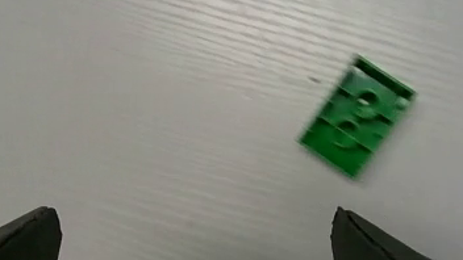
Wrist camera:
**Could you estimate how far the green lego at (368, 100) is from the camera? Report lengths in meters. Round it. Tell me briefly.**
The estimated depth of the green lego at (368, 100) from the camera is 0.25 meters.

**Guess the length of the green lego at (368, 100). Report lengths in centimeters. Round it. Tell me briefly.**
The overall length of the green lego at (368, 100) works out to 5 centimeters.

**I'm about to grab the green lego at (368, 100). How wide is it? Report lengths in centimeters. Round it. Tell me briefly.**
The green lego at (368, 100) is approximately 3 centimeters in width.

